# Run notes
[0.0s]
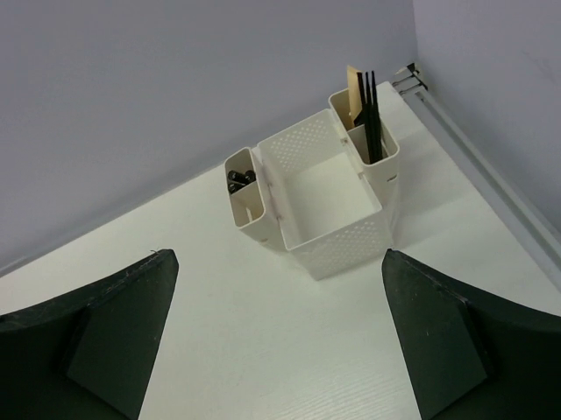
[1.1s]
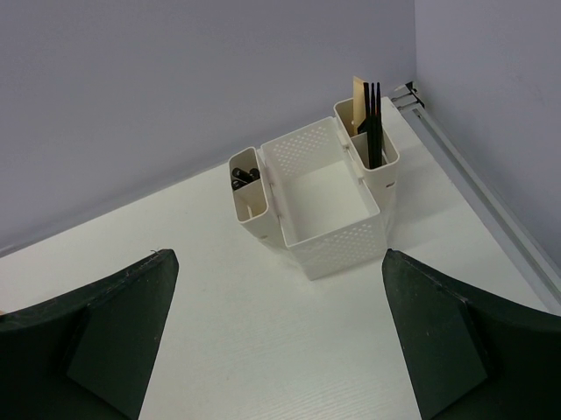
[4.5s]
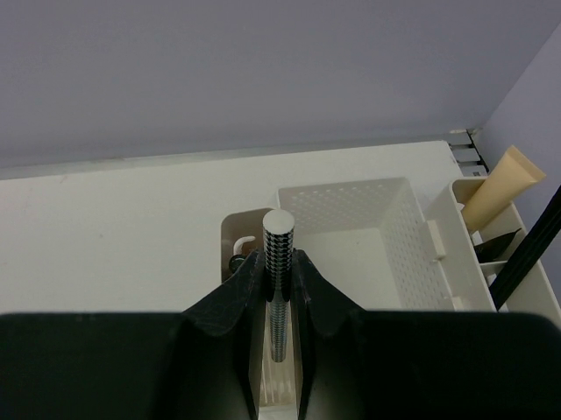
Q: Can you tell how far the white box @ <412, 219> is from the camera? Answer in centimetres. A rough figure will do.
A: 30cm.
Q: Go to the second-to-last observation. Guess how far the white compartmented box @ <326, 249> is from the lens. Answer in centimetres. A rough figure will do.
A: Somewhere near 43cm.
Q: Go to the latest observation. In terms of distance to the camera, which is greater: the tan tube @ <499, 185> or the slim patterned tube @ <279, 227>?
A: My answer is the tan tube.
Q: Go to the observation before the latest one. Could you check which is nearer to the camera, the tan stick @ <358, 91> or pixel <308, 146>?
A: The tan stick @ <358, 91> is closer to the camera.
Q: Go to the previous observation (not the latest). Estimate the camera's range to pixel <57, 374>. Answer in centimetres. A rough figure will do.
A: Close to 7cm.
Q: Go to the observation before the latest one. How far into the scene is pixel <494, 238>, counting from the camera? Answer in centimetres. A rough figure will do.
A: The camera is 44cm from pixel <494, 238>.
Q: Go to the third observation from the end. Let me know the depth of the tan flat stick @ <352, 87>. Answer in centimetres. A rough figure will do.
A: The camera is 42cm from the tan flat stick @ <352, 87>.
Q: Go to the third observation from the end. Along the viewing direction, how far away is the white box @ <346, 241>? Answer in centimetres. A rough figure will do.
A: Roughly 41cm.
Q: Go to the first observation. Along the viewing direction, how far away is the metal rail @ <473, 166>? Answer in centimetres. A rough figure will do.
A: Roughly 49cm from the viewpoint.
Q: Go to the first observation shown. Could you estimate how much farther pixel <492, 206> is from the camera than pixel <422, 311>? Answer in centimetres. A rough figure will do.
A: Roughly 33cm.
